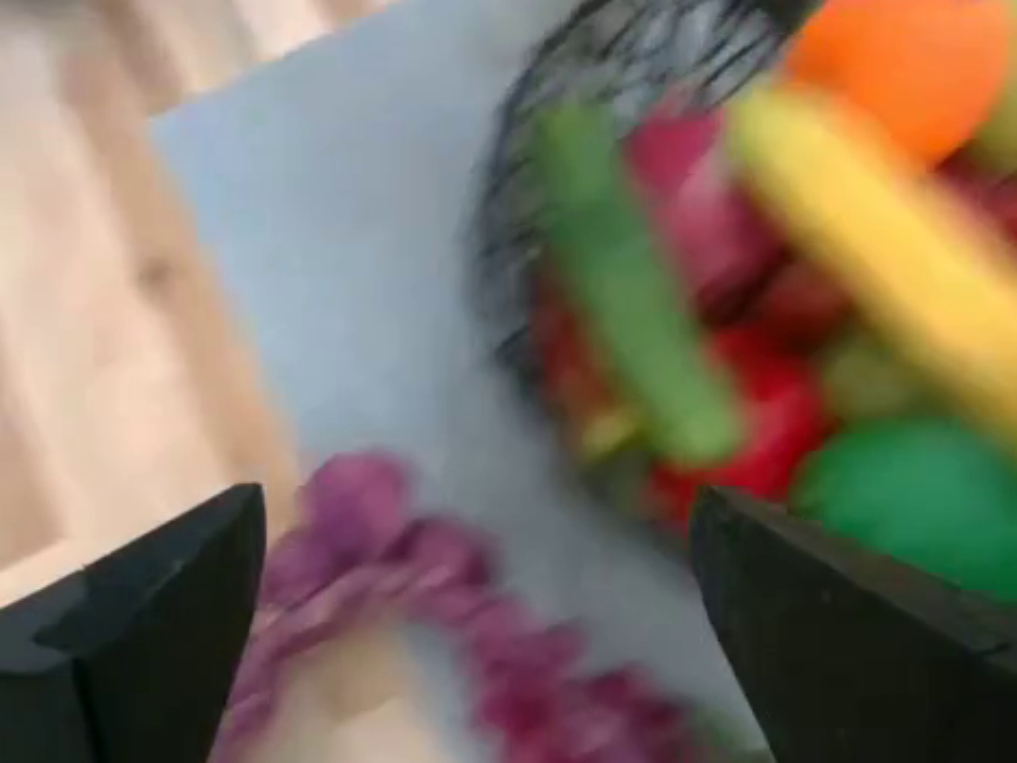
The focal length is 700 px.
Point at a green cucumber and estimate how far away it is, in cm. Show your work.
Position in the image: (614, 274)
Edge pixels: (579, 310), (669, 268)
Apparent span = sqrt((669 - 579)**2 + (310 - 268)**2) = 99 px
Physical span ~ 3.8 cm
Depth = focal length * physical span / apparent span = 700 * 3.8 / 99 = 26.9 cm
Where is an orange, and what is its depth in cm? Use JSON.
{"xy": [909, 57], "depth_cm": 24.2}
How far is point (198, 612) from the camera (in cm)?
8.1
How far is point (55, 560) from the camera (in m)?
0.370
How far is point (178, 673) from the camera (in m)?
0.077
